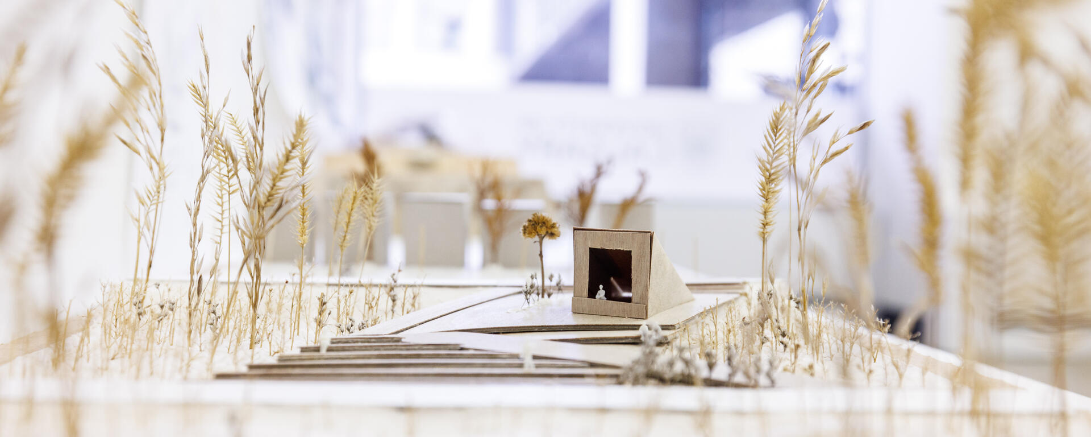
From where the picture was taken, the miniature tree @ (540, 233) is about 41 cm away.
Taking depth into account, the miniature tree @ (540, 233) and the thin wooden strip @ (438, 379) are 13 cm apart.
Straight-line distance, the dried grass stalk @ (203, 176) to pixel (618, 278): 24 cm.
